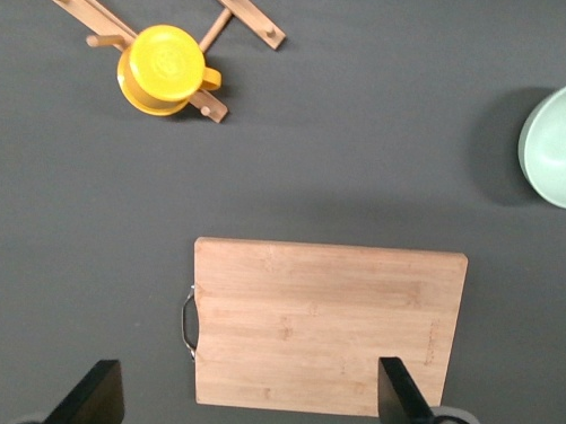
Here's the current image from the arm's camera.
[INFO] the spot at pixel (432, 390) to the cutting board @ (328, 325) straight line: 17.0cm
[INFO] estimated depth of the spot at pixel (221, 68): 48.8cm
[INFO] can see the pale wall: 0
[INFO] the spot at pixel (487, 326) to the spot at pixel (449, 402) straight line: 12.2cm
